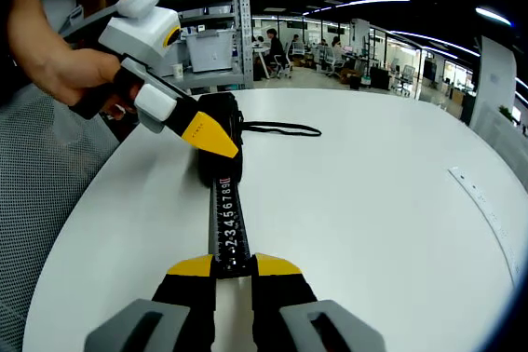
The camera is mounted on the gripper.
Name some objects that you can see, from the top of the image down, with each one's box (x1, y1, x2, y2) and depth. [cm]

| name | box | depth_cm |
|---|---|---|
| clear plastic storage bin | [208, 5, 231, 14] | 165.7 |
| clear plastic storage bin | [186, 30, 235, 73] | 103.5 |
| clear plastic storage bin | [154, 41, 189, 76] | 108.0 |
| office chair | [291, 42, 305, 56] | 519.4 |
| office chair | [274, 43, 291, 78] | 413.4 |
| office chair | [323, 47, 344, 77] | 425.1 |
| white paper cup | [171, 63, 183, 80] | 103.5 |
| gray metal shelf | [173, 71, 244, 88] | 97.7 |

